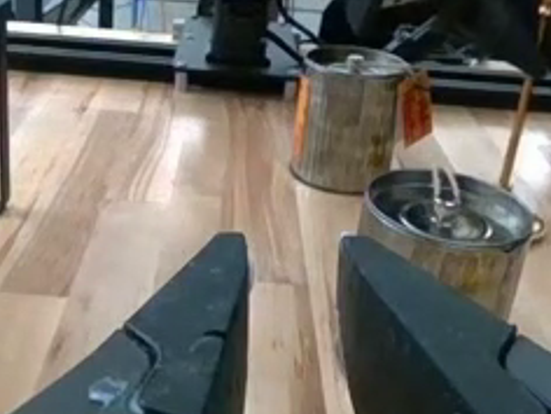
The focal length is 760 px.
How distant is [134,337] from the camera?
74 millimetres

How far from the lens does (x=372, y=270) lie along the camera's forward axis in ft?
0.309

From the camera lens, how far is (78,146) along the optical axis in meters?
0.603

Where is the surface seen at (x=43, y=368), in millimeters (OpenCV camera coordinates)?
(-114, 78, 369)

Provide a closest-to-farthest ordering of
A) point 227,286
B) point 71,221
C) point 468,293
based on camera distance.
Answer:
point 227,286
point 468,293
point 71,221

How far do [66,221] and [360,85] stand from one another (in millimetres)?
225

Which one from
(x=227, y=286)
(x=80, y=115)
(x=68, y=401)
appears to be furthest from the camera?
(x=80, y=115)

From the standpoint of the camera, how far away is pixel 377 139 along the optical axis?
0.565m

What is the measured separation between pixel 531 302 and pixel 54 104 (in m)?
0.441

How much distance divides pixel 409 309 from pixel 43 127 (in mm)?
593

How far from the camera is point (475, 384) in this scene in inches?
2.65

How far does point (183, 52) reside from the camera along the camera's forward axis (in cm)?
76.9

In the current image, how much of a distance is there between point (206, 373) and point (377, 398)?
0.028 m

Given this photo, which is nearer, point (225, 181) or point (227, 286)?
point (227, 286)

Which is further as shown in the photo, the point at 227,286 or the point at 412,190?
the point at 412,190

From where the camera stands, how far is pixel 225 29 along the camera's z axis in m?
0.729

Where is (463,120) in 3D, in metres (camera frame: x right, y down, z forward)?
(0.185, -0.087, 0.763)

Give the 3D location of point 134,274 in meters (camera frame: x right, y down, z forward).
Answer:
(-0.085, 0.040, 0.449)

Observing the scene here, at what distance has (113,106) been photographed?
0.689 m

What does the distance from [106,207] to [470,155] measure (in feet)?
1.101

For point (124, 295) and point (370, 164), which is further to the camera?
point (370, 164)

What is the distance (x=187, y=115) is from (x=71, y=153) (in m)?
0.129

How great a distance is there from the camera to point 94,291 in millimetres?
431
